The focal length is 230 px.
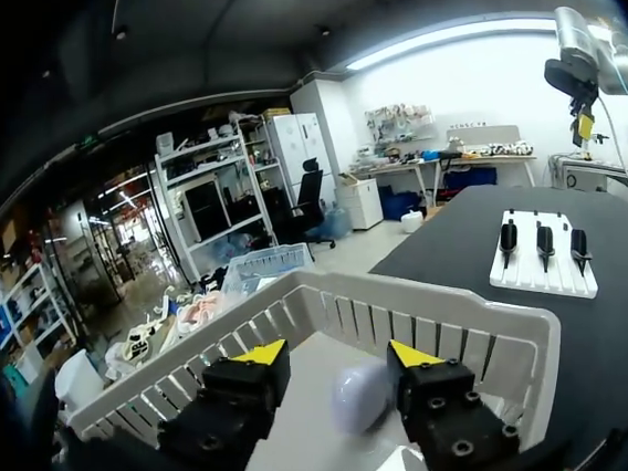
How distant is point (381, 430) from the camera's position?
0.119m

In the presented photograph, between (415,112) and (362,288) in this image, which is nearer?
(362,288)

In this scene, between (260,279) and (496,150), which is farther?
(496,150)

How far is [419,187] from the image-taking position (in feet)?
10.097

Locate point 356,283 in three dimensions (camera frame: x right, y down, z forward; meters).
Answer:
(0.035, 0.040, 0.187)

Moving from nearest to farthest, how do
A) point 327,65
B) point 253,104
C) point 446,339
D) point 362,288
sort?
point 446,339, point 362,288, point 327,65, point 253,104

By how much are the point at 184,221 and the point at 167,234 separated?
0.899 m

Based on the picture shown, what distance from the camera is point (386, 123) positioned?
3.297 meters

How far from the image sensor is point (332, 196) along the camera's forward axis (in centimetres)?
367.8

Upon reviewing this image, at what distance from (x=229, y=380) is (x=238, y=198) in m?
3.248

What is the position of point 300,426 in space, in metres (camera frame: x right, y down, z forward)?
(-0.017, 0.153, 0.143)

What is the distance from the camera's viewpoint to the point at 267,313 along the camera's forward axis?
22.4 centimetres

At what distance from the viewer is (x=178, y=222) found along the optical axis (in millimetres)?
2526

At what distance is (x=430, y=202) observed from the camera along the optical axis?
2682 millimetres

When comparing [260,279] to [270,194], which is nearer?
[260,279]

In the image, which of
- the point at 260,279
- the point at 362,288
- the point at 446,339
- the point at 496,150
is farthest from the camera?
the point at 496,150

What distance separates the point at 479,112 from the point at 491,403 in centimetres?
339.6

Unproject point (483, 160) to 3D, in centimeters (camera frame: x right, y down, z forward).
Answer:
(184.9, -89.2, 200.7)

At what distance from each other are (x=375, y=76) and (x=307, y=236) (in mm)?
2858

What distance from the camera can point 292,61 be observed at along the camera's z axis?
309.1cm

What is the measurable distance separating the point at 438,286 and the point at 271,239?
120.10 inches

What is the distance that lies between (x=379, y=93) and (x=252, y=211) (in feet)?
8.963

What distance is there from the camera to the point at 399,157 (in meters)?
3.295
